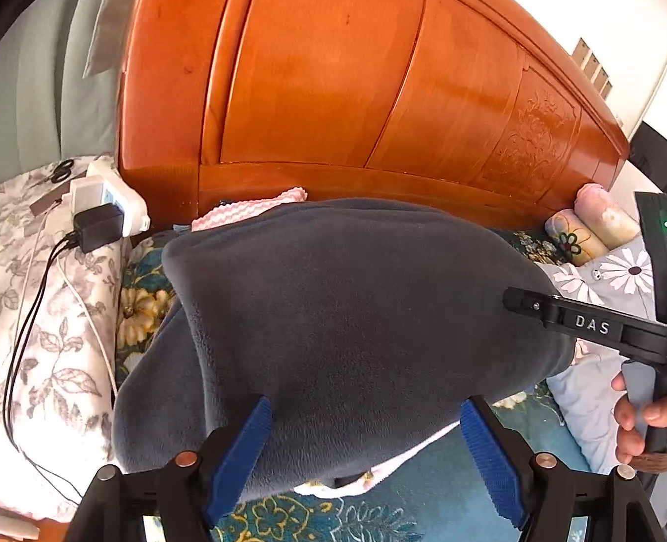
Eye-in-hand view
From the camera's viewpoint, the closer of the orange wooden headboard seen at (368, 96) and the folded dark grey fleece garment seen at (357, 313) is the folded dark grey fleece garment.
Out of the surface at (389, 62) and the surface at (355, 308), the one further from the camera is the surface at (389, 62).
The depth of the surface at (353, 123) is 18.3 inches.
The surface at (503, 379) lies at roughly 6.8 inches from the camera.
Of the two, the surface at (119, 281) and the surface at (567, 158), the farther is the surface at (567, 158).
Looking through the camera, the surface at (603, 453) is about 11.2 inches away.
